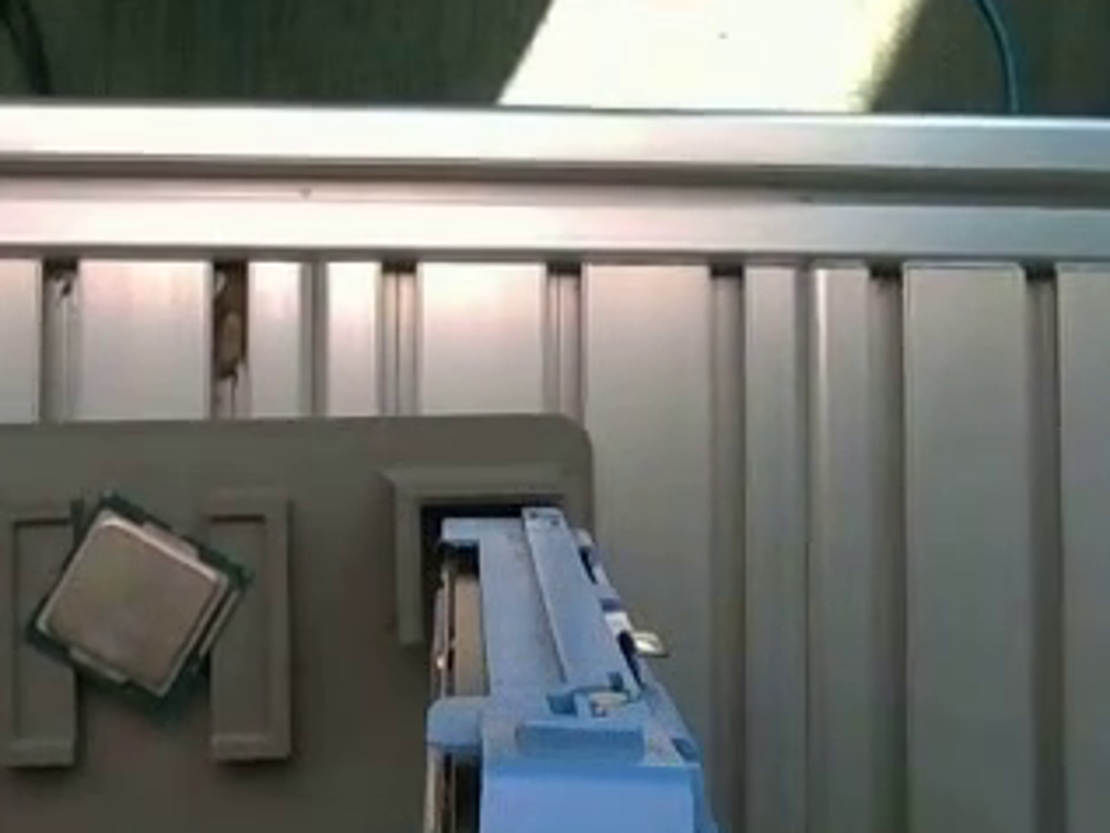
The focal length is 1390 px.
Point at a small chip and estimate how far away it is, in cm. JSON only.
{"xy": [141, 600], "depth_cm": 30.5}
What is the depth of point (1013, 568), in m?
0.341
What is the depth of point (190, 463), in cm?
31.9
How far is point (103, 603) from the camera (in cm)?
30.4
